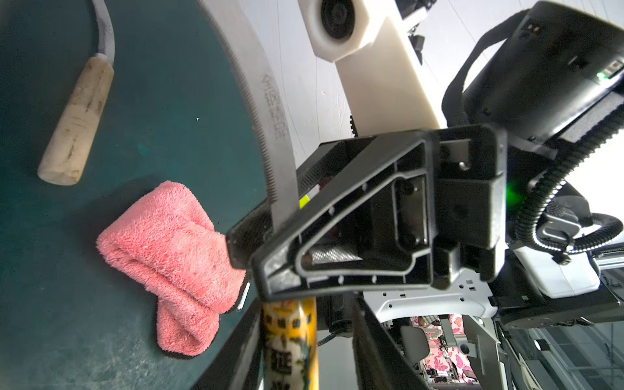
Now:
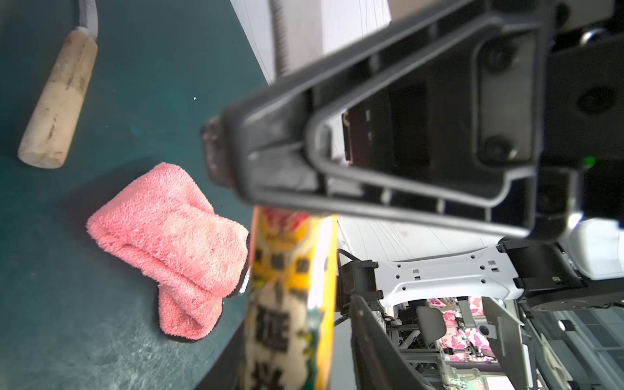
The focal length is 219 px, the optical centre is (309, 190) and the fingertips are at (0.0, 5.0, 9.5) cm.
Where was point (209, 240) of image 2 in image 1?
[210, 257]
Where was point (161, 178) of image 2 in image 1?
[167, 196]
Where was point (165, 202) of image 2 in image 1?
[172, 220]
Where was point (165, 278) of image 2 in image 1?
[168, 294]
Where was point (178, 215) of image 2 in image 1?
[184, 233]
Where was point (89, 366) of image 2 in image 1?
[88, 383]
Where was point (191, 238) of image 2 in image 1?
[195, 255]
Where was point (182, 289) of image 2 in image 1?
[183, 304]
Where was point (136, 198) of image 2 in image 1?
[146, 216]
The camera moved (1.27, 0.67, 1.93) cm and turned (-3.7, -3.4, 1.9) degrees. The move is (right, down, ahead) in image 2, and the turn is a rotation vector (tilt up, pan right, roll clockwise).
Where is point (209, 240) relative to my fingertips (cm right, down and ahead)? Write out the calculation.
In image 1: (210, 257)
Lens distortion: small
With the camera's turn undone = (210, 257) rotated by (3.7, 3.4, -1.9) degrees = (229, 243)
Shift in x = 229 - 209 = 20 px
Pixels from centre = 229 - 309 = -80 px
Depth = (focal length × move right - pixels from centre × move ahead) / shift = (219 × 1.27 - (-80) × 1.93) / 20 = (278.13 - (-154.4)) / 20 = 432.53 / 20 = 21.6 cm
Right of the camera ≈ -10.0 cm
Down from the camera ≈ 4.7 cm
Offset = (right, down, depth) - fingertips = (-10.0, 4.7, 21.6) - (0.0, 5.0, 9.5) = (-10.0, -0.3, 12.1) cm
Between the fingers? no
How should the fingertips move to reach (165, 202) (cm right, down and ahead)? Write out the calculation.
In image 1: (172, 220)
Lens distortion: small
With the camera's turn undone = (172, 220) rotated by (3.7, 3.4, -1.9) degrees = (191, 209)
Shift in x = 191 - 165 = 26 px
Pixels from centre = 191 - 309 = -118 px
Depth = (focal length × move right - pixels from centre × move ahead) / shift = (219 × 1.27 - (-118) × 1.93) / 26 = (278.13 - (-227.74)) / 26 = 505.87 / 26 = 19.5 cm
Right of the camera = (x - centre x) × depth / focal length = (165 - 309) × 19.5 / 219 = -12.8 cm
Down from the camera = (y - centre y) × depth / focal length = (202 - 190) × 19.5 / 219 = 1.1 cm
Offset = (right, down, depth) - fingertips = (-12.8, 1.1, 19.5) - (0.0, 5.0, 9.5) = (-12.8, -3.9, 10.0) cm
Between the fingers? no
